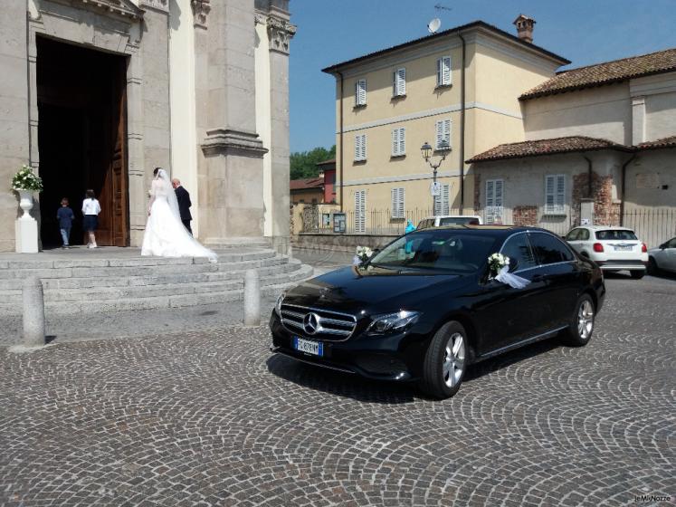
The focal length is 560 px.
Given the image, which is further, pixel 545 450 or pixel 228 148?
pixel 228 148

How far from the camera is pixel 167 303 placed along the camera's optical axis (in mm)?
10109

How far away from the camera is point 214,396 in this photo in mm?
5051

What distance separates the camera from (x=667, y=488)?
10.9 feet

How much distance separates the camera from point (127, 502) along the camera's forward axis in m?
3.16

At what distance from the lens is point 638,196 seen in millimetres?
25031

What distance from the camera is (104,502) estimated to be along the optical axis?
3168 mm

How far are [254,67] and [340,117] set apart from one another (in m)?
18.3

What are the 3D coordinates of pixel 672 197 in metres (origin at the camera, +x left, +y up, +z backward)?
(-14.26, 2.37, -23.91)

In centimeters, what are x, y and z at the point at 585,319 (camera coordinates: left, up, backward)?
(-315, -83, -713)

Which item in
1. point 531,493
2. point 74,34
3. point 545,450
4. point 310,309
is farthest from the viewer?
point 74,34

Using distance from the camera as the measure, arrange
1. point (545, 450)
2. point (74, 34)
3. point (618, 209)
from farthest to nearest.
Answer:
point (618, 209), point (74, 34), point (545, 450)

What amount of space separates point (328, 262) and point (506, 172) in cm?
1150

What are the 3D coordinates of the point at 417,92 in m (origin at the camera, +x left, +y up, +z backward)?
(-4.39, 8.86, -30.95)

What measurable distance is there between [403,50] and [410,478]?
30.6 m

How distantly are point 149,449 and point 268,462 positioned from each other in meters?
0.87

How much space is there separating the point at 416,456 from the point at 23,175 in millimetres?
12062

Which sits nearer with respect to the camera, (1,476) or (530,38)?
(1,476)

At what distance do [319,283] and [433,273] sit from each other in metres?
1.14

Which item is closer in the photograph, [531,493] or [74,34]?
[531,493]

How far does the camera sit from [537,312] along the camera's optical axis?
619cm

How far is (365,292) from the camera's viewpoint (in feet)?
16.8

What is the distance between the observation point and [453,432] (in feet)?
13.8
